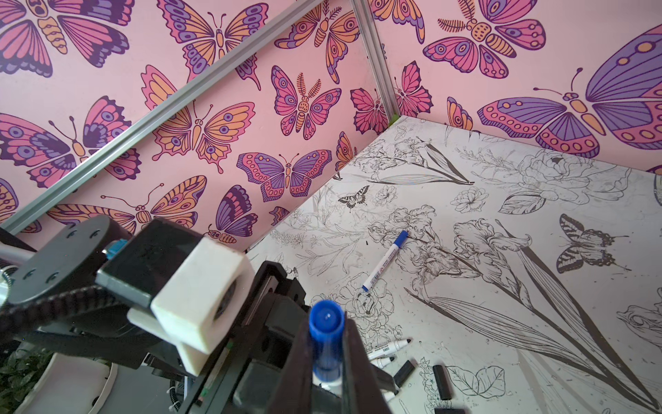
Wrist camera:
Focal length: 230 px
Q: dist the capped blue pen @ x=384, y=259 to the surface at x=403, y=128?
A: 42.6 cm.
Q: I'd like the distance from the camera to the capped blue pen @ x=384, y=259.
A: 44.9 cm.
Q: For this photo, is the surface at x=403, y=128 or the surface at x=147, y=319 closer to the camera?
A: The surface at x=147, y=319.
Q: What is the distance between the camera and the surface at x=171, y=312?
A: 7.9 cm.
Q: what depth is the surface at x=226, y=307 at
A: 9.7 cm.
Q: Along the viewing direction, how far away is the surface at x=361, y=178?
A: 65.4 cm.
